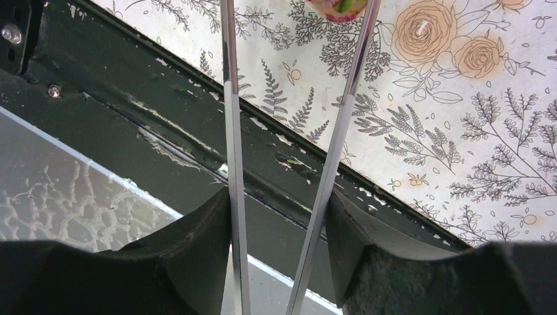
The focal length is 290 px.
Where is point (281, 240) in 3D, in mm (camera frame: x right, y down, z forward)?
(0, 74, 264)

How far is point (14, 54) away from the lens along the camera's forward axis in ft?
0.77

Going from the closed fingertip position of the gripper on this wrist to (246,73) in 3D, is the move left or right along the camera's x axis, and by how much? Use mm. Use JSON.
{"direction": "left", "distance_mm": 26}

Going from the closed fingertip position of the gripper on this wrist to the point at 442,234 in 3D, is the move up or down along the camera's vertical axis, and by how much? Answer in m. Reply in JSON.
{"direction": "down", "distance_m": 0.045}

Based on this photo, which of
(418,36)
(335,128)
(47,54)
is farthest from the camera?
(47,54)

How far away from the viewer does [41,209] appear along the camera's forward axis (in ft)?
0.98

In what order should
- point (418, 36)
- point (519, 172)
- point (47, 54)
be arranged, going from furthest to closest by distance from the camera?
point (47, 54)
point (519, 172)
point (418, 36)

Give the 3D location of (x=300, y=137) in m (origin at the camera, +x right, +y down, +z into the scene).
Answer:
(0.016, -0.019, 0.231)

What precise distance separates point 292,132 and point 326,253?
0.506 feet

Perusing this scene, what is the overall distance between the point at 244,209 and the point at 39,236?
0.33m

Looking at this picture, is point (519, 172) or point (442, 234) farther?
point (442, 234)

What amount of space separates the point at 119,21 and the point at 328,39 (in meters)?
0.16

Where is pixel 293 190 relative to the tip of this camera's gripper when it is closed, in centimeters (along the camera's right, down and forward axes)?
(1.1, 0.8, 9.9)

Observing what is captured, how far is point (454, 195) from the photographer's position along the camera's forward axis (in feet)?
0.75

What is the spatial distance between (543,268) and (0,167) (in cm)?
40.7

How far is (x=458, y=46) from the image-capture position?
19.0 cm

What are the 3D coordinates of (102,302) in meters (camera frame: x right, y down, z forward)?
(-0.020, 0.016, 0.031)

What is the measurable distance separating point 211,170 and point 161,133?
2.12 inches

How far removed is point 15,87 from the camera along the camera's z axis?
0.25 m

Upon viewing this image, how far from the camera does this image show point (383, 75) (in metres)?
0.20

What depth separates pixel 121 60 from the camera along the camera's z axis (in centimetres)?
23.0

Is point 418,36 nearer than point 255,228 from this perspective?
Yes

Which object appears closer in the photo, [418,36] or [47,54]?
[418,36]

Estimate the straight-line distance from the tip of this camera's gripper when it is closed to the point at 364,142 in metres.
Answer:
0.10

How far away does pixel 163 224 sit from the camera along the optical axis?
0.28m

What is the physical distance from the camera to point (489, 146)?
21.0 cm

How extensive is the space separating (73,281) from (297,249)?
247mm
